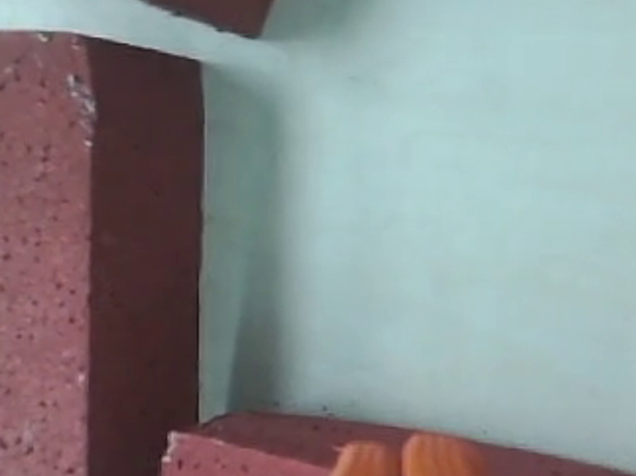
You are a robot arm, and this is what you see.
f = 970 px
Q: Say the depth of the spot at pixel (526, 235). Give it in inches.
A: 9.4 inches
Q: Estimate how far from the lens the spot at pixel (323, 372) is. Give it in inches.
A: 10.4 inches
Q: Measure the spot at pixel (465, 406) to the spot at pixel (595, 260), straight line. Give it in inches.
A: 2.0 inches
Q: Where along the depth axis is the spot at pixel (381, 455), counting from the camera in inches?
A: 4.3 inches
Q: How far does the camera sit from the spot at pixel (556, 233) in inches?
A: 9.3 inches
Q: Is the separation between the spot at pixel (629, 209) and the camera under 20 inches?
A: yes
